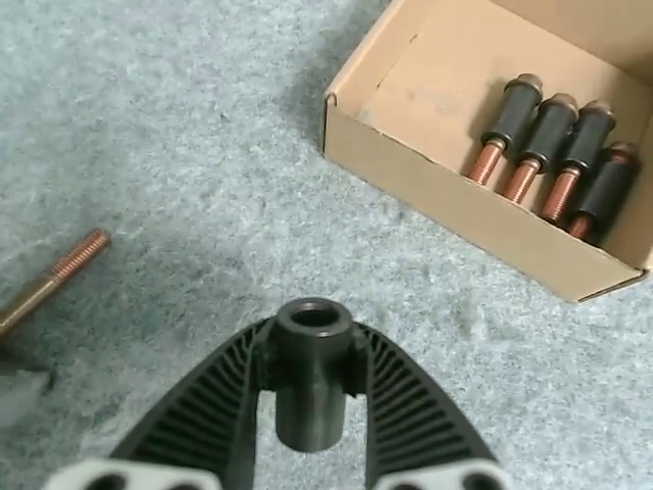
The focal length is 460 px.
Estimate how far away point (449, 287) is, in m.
0.224
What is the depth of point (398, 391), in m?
0.099
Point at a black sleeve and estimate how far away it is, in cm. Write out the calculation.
Location: (309, 373)
Edge pixels: (313, 297), (313, 452)
Size in the image = 452 - 297 = 155 px
Actual size ≈ 4.2 cm
Distance from the camera = focal length × actual size / size in the image = 460 × 4.2 / 155 = 12.5 cm
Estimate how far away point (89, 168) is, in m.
0.231
